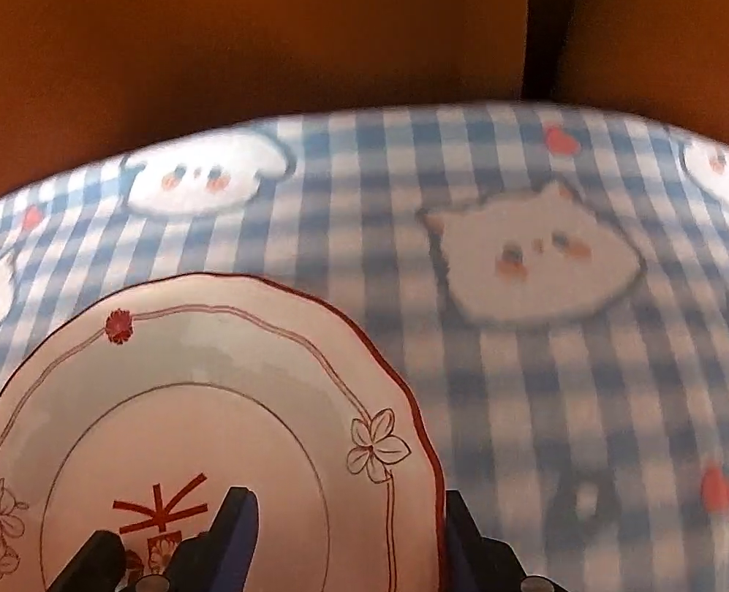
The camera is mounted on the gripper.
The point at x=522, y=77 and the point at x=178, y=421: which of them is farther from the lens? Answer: point at x=522, y=77
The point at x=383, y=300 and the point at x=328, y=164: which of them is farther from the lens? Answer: point at x=328, y=164
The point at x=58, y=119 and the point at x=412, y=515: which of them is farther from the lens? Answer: point at x=58, y=119
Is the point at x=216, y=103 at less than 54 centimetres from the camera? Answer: yes
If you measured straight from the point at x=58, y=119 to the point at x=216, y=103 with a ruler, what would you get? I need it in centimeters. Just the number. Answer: 11.2
